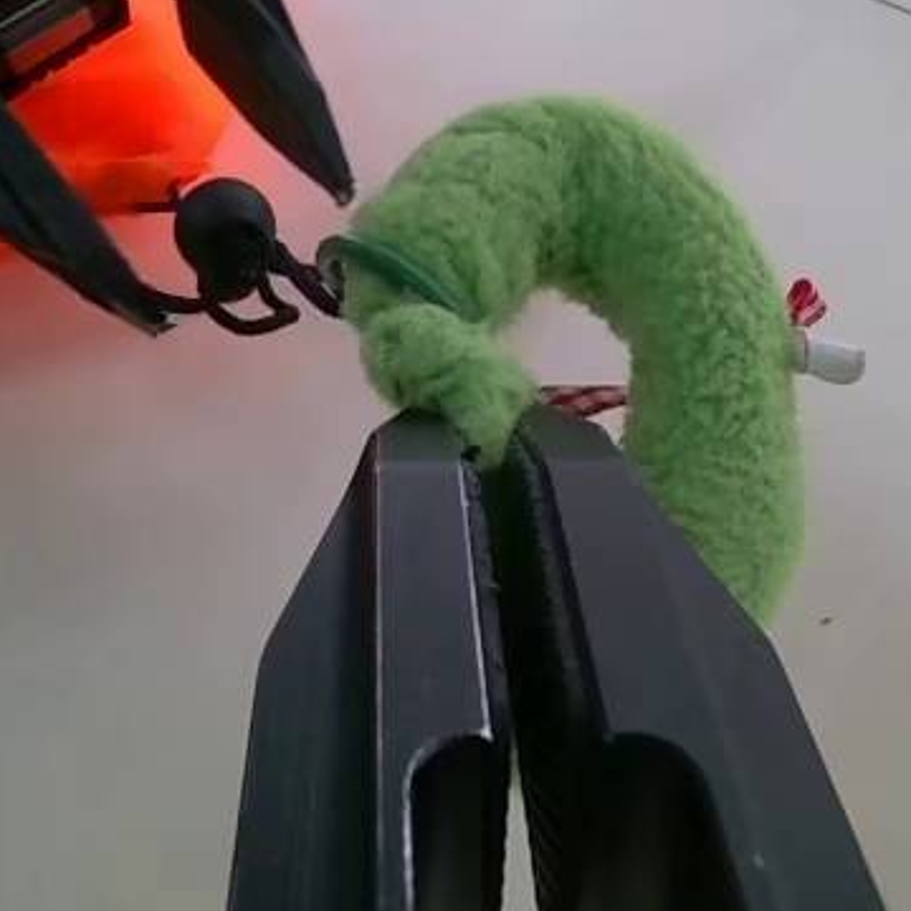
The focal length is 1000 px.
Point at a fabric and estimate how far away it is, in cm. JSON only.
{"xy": [570, 198], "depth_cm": 12.0}
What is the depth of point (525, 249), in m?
0.118
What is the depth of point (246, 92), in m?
0.207
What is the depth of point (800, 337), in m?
0.124
